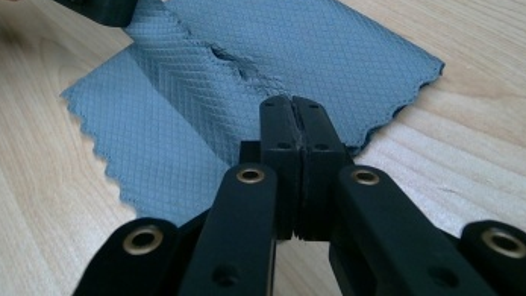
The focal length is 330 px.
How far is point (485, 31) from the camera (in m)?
0.154
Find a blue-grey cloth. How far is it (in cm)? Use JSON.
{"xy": [252, 38], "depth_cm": 15.2}
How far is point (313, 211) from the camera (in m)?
0.076
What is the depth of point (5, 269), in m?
0.120
